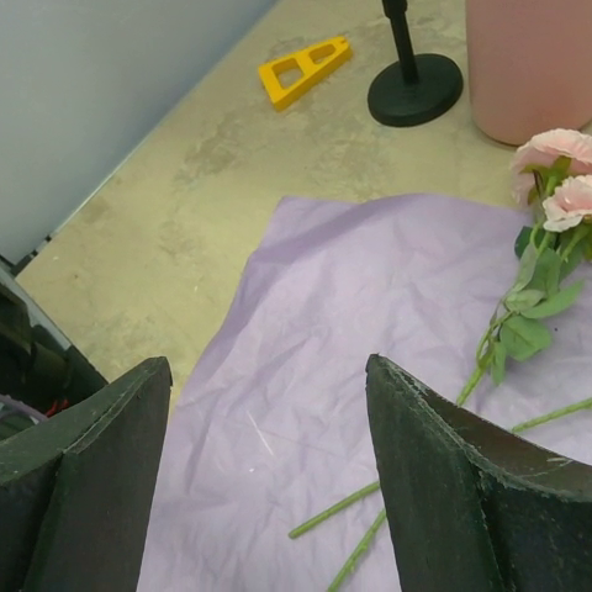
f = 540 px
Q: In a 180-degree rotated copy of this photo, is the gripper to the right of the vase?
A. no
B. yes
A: B
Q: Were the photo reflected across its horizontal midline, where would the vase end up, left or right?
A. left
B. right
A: B
